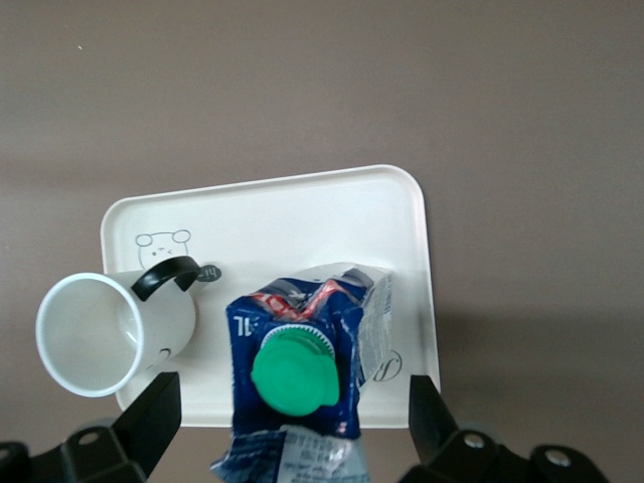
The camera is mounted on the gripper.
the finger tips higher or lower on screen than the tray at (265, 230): lower
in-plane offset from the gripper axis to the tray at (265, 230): left: 4.1 cm / up: 4.8 cm
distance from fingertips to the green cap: 2.1 cm
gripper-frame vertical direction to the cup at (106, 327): down
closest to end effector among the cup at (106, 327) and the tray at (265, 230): the tray
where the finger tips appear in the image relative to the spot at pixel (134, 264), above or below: below
